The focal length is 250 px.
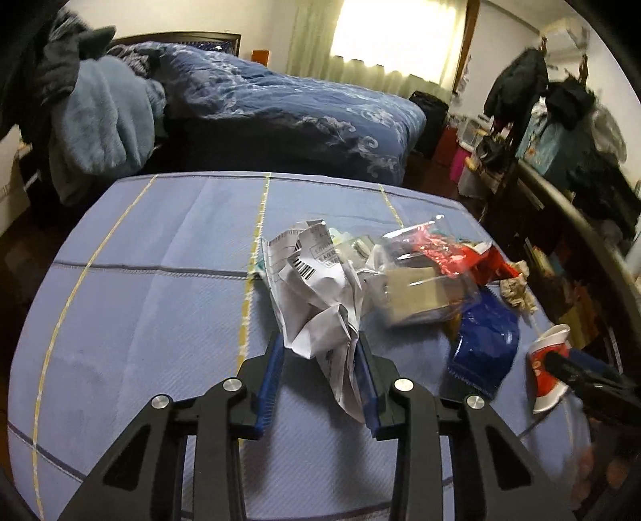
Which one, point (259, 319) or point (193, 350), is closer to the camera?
point (193, 350)

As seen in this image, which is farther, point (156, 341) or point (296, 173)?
point (296, 173)

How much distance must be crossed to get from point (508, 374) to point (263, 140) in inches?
22.66

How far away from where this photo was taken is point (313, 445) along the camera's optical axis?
0.11m

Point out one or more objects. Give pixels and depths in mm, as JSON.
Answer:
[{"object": "blue checked tablecloth", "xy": [152, 281], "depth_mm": 158}, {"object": "crumpled white paper receipt", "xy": [317, 296], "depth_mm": 121}]

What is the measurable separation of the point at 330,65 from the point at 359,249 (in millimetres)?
3308

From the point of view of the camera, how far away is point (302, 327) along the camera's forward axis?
122 millimetres

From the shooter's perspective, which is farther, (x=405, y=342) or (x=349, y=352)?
(x=405, y=342)

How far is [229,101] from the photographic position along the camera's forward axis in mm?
466

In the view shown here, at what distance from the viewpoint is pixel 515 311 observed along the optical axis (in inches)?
8.34

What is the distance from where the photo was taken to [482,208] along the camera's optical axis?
64.69 inches

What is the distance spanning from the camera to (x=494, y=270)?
0.18 metres

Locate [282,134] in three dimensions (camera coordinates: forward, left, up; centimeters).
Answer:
(45.2, 7.2, 29.7)

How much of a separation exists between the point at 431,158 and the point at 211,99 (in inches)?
102.47

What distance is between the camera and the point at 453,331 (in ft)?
0.56

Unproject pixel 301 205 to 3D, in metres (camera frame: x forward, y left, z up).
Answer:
(0.260, 0.017, 0.076)

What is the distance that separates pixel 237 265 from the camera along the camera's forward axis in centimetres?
18.6

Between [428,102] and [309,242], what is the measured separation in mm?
2800
